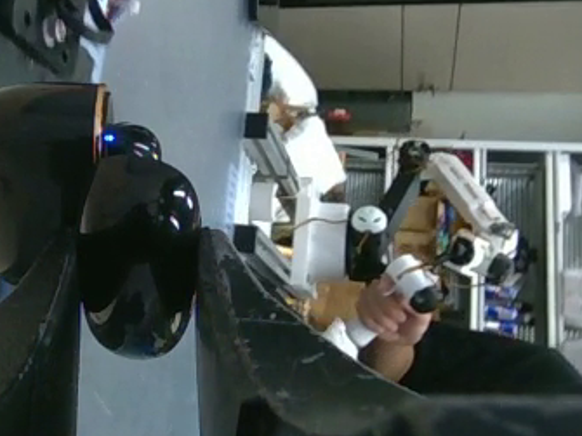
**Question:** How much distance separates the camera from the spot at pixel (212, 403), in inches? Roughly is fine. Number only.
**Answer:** 4

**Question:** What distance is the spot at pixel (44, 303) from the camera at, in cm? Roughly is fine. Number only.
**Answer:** 10

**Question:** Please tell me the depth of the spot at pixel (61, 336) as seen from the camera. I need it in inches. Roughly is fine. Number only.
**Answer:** 4

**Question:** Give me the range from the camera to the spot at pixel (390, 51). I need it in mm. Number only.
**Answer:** 4601

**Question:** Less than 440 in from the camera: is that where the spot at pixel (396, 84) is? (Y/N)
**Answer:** Y

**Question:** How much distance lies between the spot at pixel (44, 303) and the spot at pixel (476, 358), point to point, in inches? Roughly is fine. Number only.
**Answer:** 45

